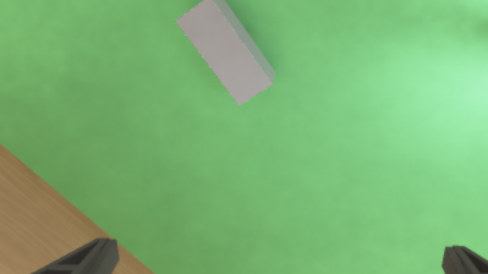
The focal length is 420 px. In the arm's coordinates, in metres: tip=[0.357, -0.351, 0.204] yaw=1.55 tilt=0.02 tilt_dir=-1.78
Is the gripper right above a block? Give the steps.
Block: at (226, 48)
Where the gripper would land: (293, 51)
Gap right in the picture ~ -0.054 m
Gap up in the picture ~ 0.010 m
Picture right, in the arm's axes = (cos(yaw), sin(yaw)) = (cos(1.55), sin(1.55)) = (0.021, 1.000)
Picture up, in the arm's axes = (-sin(yaw), cos(yaw)) = (-1.000, 0.021)
Move = gap right * picture right + gap up * picture up = -0.054 * (0.021, 1.000) + 0.010 * (-1.000, 0.021) = (-0.011, -0.054) m
New position = tip + move = (0.357, -0.351) + (-0.011, -0.054) = (0.346, -0.405) m
Length of the move = sqrt((-0.011)**2 + (-0.054)**2) = 0.055 m
Lined up (within 0.02 m)? 0.055 >= 0.02, so no
